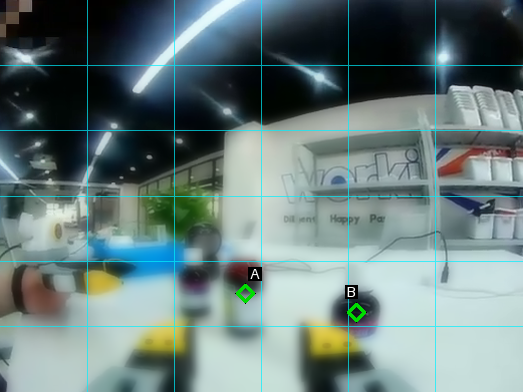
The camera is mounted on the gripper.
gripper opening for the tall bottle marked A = 4.6 cm.
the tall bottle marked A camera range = 22.6 cm.
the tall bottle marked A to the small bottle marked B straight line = 12.1 cm.
